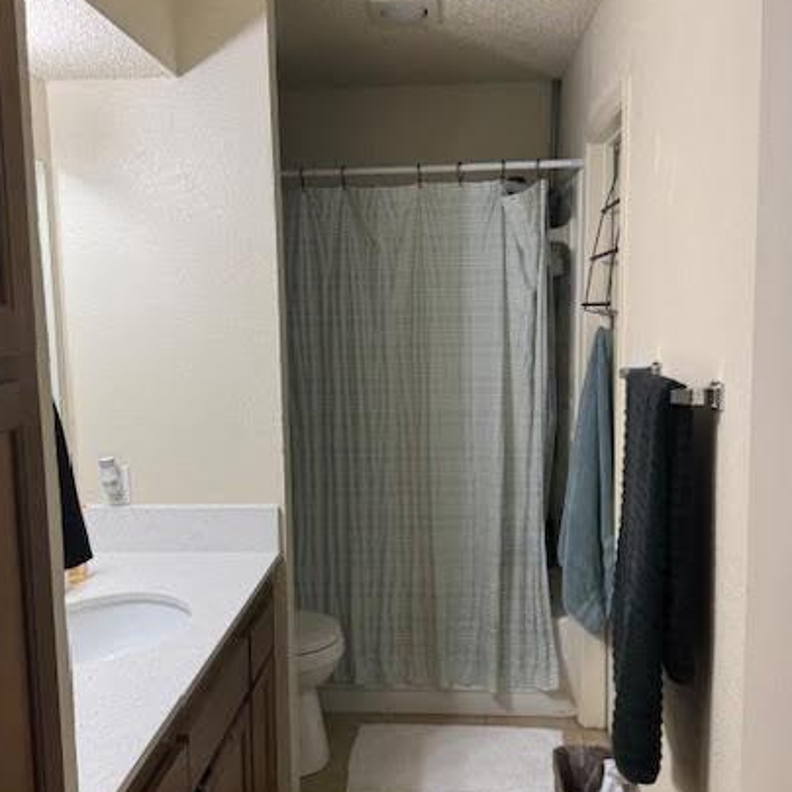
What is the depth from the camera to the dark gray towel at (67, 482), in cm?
166.3
